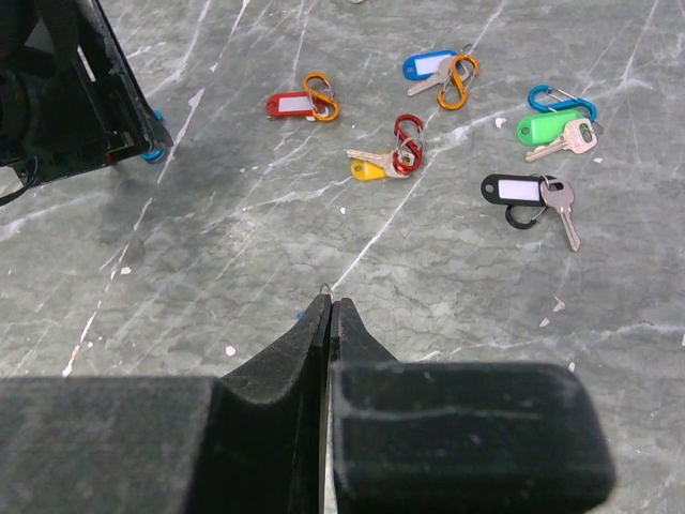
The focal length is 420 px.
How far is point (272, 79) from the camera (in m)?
0.372
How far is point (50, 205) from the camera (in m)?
0.361
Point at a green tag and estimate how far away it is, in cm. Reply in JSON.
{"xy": [538, 129], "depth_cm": 31.4}
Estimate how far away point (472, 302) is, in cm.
28.6
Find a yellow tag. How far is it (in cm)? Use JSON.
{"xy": [365, 170], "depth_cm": 32.7}
